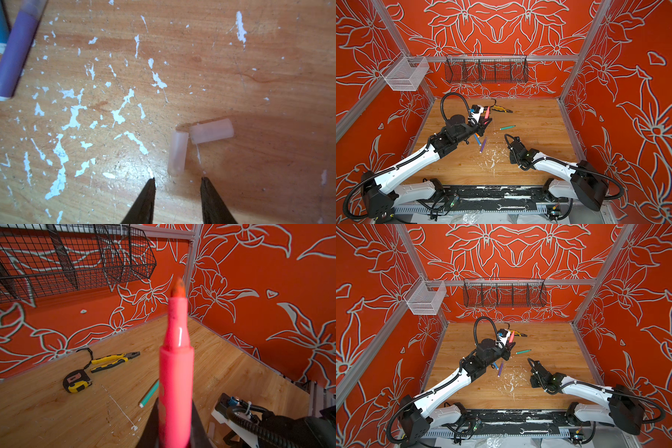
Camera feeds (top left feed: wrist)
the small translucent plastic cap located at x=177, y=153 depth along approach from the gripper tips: 3 cm
